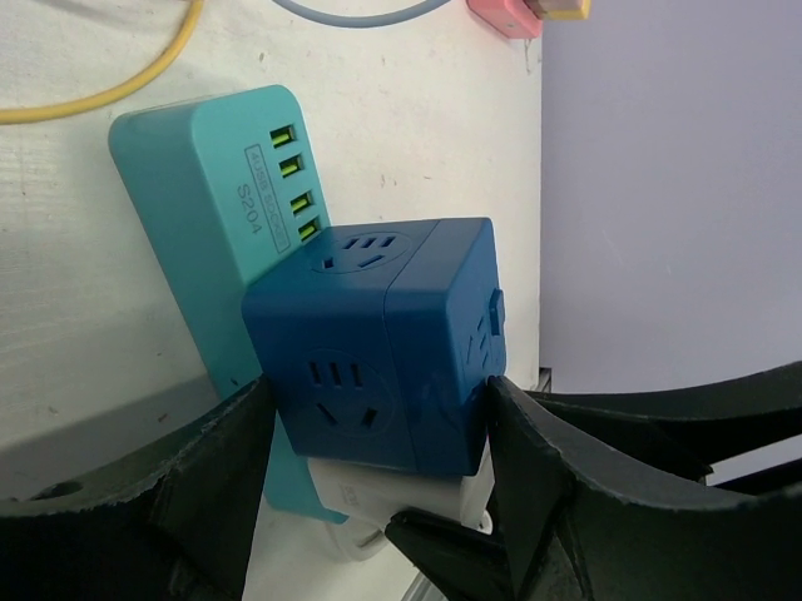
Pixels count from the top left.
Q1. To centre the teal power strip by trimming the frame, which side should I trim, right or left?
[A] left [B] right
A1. [B]

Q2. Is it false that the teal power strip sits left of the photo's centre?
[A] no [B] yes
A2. [A]

